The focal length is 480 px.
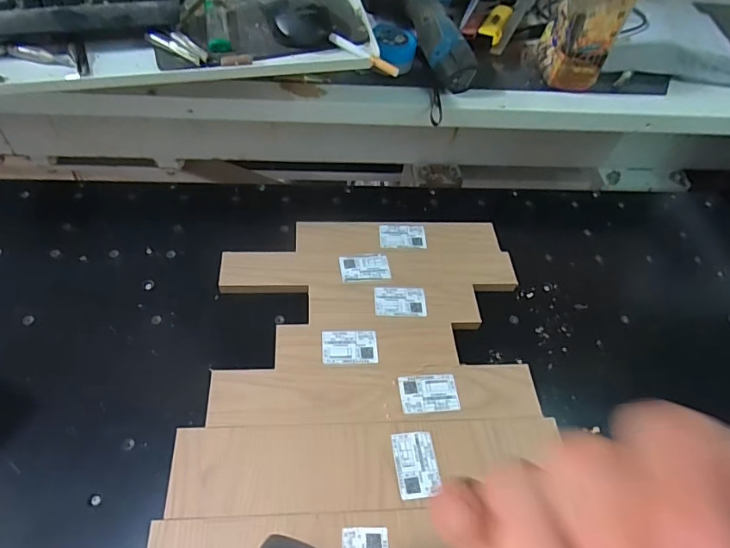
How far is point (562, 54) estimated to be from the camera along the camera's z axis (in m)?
0.637

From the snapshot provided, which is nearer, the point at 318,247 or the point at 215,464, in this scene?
the point at 215,464

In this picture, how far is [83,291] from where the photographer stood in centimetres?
56.2

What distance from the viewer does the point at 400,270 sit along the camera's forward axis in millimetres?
605

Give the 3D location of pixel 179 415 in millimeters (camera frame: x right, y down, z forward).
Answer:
(-193, 147, 495)

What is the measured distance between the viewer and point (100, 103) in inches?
21.10

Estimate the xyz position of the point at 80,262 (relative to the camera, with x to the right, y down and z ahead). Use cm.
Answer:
(-35.2, -1.4, 58.3)

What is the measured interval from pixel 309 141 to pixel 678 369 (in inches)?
29.52

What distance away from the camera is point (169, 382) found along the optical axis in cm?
51.3

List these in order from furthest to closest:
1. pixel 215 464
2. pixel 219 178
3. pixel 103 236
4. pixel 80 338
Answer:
pixel 219 178 → pixel 103 236 → pixel 80 338 → pixel 215 464

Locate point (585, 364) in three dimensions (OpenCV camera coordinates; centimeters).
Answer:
(25.7, 10.5, 57.6)

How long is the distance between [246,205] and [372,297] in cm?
22.6

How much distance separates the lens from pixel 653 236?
0.696m

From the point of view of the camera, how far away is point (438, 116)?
60.8 centimetres

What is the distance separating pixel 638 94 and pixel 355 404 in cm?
58.0

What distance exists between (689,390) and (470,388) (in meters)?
0.263

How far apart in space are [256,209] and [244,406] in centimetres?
28.4

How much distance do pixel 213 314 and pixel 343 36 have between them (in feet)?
1.101

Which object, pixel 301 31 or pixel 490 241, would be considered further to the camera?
pixel 490 241

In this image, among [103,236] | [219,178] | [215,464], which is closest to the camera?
[215,464]

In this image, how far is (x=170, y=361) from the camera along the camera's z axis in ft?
1.722

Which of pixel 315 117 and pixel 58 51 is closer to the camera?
pixel 58 51

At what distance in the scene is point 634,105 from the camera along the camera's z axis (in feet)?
2.216
